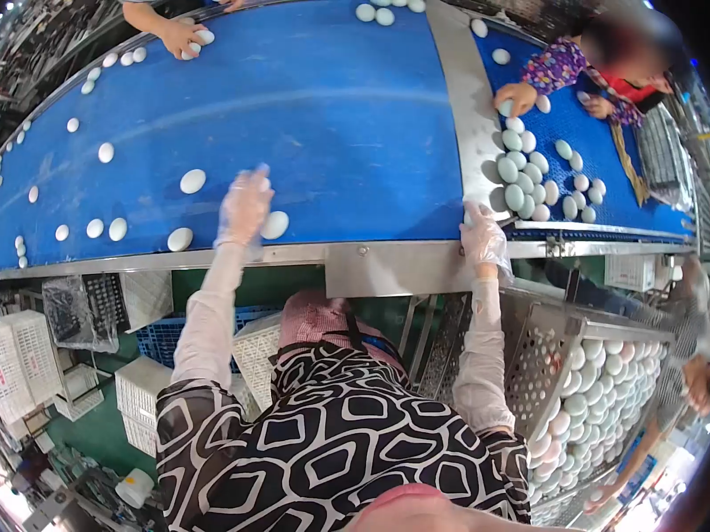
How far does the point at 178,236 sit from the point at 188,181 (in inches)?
4.55

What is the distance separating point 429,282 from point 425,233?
0.100 m

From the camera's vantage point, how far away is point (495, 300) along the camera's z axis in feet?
1.409

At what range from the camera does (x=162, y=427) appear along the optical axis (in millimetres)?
187

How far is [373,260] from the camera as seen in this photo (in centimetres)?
49.8

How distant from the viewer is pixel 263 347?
3.288 feet

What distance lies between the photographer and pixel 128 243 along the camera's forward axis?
491mm

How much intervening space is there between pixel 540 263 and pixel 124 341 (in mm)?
2759

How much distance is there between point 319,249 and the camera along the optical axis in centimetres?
49.9

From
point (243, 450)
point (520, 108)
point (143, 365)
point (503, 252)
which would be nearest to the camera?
point (243, 450)

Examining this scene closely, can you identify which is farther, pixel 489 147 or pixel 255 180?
pixel 489 147

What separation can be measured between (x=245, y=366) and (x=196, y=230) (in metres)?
0.724

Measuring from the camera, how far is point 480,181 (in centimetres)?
55.1

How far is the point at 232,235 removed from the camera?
0.426 meters

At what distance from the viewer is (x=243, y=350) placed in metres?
1.003

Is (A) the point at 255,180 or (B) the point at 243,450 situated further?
(A) the point at 255,180

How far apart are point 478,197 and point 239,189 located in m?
0.491

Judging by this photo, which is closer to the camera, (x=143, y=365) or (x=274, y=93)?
(x=274, y=93)

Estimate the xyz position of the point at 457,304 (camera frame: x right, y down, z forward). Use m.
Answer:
(0.296, 0.107, 0.739)

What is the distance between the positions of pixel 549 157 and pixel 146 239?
106.0cm

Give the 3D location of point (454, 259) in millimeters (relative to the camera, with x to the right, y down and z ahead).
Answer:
(201, -13, 522)

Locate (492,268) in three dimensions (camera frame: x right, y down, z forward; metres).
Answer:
(0.249, 0.003, 0.447)

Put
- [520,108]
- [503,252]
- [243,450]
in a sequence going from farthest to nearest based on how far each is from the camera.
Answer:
[520,108] > [503,252] > [243,450]
